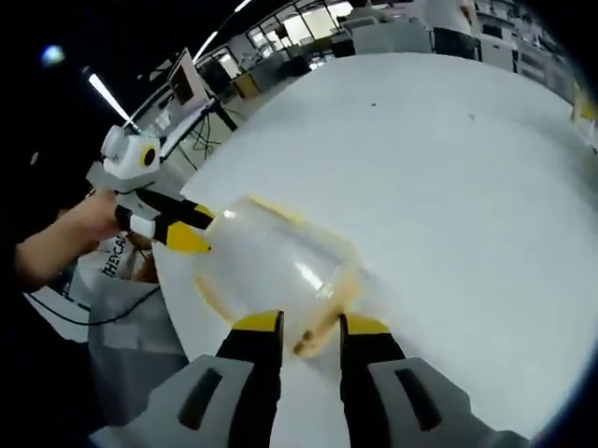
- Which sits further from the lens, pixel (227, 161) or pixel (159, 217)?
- Pixel (227, 161).
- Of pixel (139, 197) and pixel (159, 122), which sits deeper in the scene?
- Pixel (159, 122).
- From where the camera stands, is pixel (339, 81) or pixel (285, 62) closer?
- Pixel (339, 81).
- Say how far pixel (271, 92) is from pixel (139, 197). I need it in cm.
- 434.7 cm.
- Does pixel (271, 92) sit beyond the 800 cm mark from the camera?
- No.
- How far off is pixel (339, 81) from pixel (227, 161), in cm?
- 43.8 cm.
